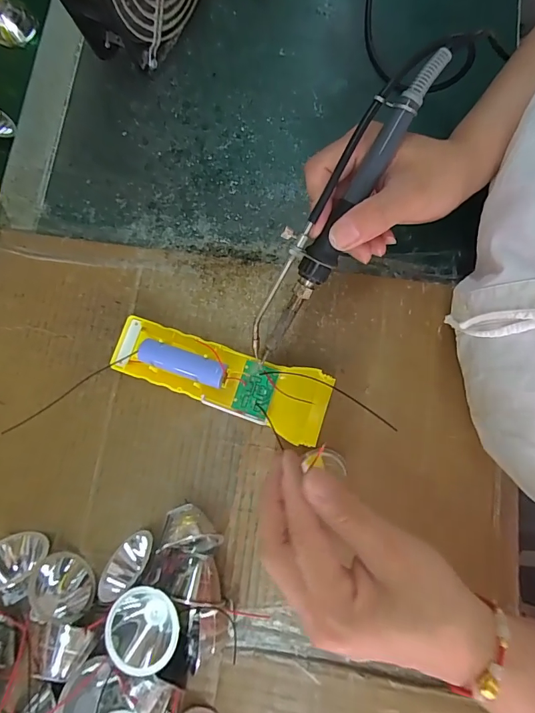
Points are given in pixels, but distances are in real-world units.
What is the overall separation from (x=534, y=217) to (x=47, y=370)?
34.0 cm

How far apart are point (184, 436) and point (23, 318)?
15.6 cm

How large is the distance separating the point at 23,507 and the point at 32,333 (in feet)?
0.411

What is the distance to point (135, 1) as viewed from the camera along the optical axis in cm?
25.6

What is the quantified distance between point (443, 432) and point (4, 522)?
1.055 ft

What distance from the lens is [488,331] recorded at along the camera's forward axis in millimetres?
232

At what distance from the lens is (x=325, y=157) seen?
22.3 cm

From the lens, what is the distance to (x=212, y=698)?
307 millimetres

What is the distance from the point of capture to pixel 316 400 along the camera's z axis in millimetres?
295

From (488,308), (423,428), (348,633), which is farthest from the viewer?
(423,428)

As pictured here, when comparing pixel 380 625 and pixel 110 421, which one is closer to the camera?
pixel 380 625

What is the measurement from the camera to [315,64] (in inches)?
12.57

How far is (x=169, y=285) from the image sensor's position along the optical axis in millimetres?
323

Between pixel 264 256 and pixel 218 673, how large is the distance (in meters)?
0.286

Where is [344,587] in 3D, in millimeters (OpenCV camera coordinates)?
(37, 104, 214)

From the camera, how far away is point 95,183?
0.327 m

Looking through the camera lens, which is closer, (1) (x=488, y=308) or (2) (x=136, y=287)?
(1) (x=488, y=308)

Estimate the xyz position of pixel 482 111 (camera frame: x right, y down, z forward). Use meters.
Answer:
(0.143, -0.164, 0.244)

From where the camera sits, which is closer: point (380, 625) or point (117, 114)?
point (380, 625)

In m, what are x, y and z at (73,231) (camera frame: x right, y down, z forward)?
(-0.159, -0.108, 0.328)

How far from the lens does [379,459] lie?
1.020 feet

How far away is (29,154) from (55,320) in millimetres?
145

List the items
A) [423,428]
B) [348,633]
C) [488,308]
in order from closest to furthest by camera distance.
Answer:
[348,633] < [488,308] < [423,428]
